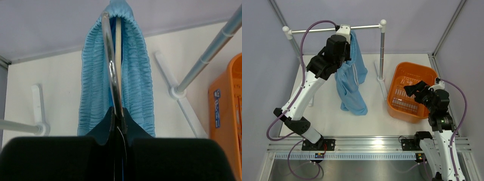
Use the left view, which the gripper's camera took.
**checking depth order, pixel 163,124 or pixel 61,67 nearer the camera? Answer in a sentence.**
The nearer one is pixel 163,124.

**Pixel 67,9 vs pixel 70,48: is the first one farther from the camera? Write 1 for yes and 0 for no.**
0

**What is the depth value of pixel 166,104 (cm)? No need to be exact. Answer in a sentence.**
I'd say 54 centimeters.

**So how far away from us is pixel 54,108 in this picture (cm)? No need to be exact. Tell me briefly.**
57 centimeters.

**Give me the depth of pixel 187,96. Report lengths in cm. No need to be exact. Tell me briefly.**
Depth: 55 centimeters.

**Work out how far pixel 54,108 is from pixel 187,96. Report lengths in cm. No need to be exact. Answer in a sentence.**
I'd say 51 centimeters.

